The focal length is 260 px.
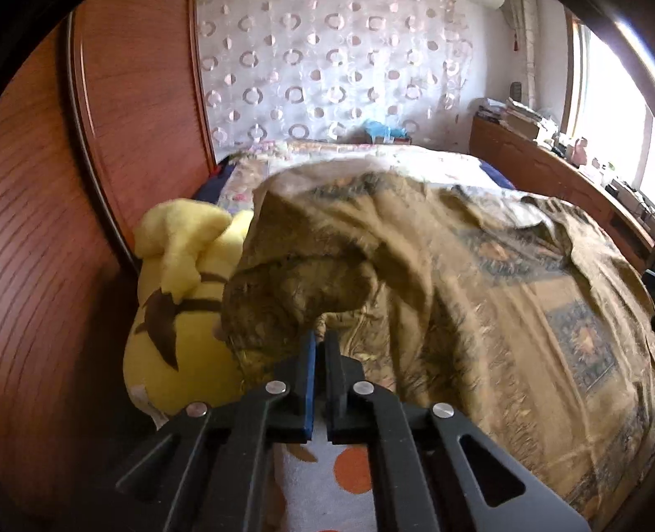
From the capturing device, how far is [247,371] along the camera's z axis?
14.0 cm

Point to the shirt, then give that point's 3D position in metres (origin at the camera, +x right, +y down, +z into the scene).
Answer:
(409, 262), at (0.055, -0.002, 0.167)

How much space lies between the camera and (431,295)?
0.159 m

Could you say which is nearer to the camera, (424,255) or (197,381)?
(424,255)

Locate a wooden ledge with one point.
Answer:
(545, 162)

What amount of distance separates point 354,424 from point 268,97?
6.524ft

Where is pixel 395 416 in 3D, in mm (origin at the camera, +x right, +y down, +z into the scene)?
(20, 42, 61)

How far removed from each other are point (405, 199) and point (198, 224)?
275mm

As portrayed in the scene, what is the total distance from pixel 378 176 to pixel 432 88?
1.978 m

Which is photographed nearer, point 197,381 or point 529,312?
point 529,312

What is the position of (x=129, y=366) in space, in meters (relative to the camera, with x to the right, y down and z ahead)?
(-0.238, 0.119, 0.222)

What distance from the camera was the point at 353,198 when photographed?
22.3 centimetres

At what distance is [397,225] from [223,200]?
637 millimetres

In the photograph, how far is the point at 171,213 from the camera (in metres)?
0.329

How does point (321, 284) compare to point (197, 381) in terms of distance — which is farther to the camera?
point (197, 381)

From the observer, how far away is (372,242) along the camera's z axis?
0.565 feet

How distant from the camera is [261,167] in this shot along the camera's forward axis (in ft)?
3.149

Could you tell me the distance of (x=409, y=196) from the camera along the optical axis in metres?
0.248

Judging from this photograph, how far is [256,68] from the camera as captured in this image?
1365 millimetres
